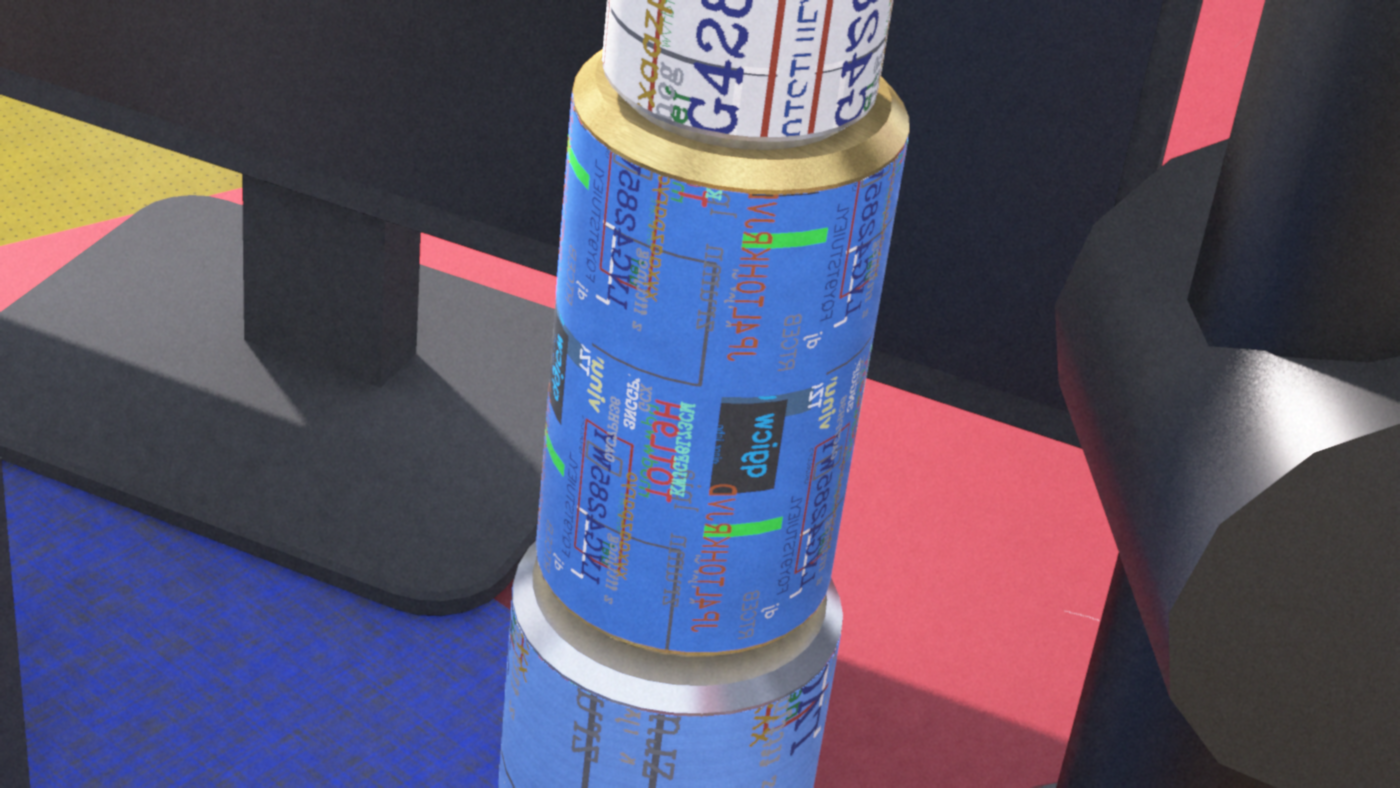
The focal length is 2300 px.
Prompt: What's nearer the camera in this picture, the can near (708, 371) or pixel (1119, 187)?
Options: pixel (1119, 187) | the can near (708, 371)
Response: the can near (708, 371)

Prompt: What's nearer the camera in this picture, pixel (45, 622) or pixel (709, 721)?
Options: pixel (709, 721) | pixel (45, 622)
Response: pixel (709, 721)

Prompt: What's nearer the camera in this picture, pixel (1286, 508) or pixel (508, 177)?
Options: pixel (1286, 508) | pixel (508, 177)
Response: pixel (1286, 508)

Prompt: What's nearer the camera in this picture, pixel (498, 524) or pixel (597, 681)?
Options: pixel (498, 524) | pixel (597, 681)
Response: pixel (597, 681)

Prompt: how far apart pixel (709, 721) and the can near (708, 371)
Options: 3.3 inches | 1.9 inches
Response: 3.3 inches

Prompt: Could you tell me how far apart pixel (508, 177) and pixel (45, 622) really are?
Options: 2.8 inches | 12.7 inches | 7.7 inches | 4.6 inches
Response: 7.7 inches

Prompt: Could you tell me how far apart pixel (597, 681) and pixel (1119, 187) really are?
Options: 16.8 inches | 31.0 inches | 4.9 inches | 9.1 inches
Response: 9.1 inches

